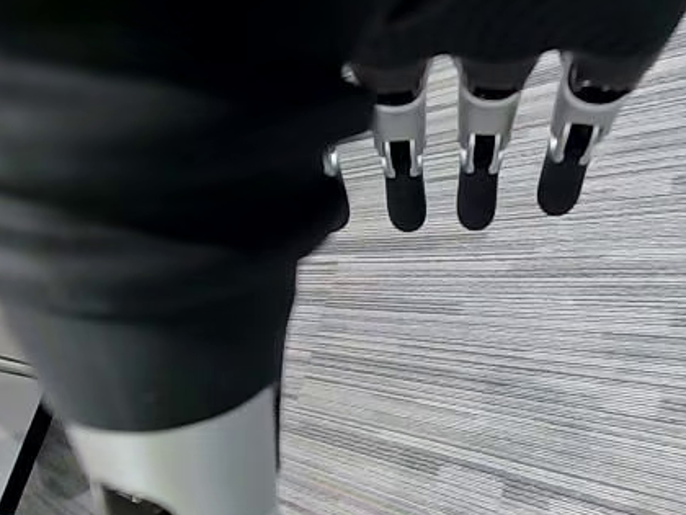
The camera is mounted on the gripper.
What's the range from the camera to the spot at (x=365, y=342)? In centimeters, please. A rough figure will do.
89 centimeters.
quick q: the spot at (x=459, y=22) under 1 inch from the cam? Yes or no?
No.
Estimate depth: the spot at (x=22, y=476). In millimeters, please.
1630 millimeters.
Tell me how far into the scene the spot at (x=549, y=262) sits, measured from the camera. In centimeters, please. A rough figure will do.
72 centimeters.
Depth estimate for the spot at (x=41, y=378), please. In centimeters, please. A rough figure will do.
7 centimeters.
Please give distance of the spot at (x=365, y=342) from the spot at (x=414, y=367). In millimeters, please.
121 millimeters.
